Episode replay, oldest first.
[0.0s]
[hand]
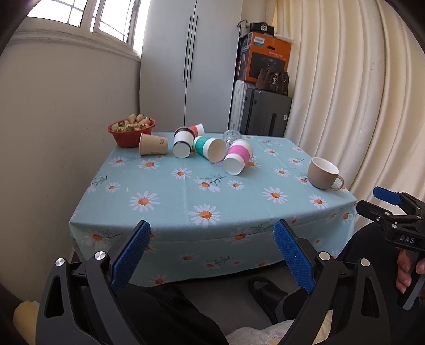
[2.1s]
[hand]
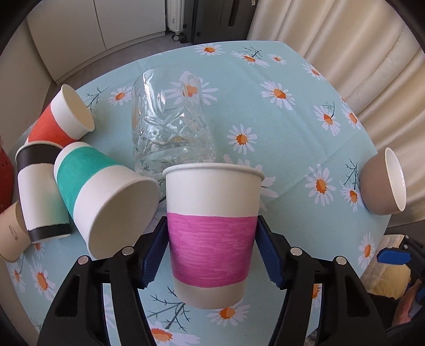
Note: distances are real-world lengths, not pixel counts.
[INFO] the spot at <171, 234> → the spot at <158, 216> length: 6 centimeters
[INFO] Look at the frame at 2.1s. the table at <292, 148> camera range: 19 centimeters
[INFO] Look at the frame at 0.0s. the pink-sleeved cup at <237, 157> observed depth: 42 centimeters
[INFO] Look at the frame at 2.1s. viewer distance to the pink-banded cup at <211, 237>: 8 centimeters
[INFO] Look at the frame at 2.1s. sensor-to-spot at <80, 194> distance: 8 centimeters
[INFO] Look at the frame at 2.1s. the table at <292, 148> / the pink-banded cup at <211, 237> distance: 16 centimeters
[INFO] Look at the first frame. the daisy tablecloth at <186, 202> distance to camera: 34 centimeters
